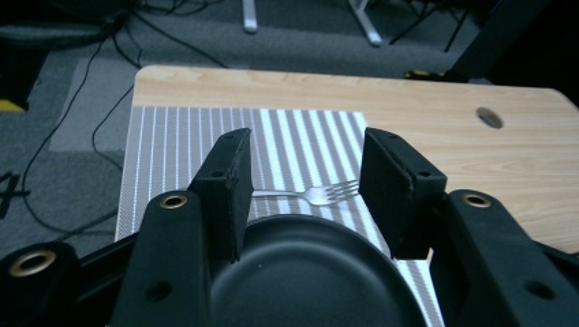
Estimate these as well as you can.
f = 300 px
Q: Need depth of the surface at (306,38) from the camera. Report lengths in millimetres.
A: 1716
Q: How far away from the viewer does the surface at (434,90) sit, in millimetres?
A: 512
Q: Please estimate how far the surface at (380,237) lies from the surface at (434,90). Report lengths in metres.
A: 0.323
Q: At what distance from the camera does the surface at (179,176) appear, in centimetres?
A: 30.7
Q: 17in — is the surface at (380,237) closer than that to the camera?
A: yes
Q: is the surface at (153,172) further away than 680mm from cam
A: no
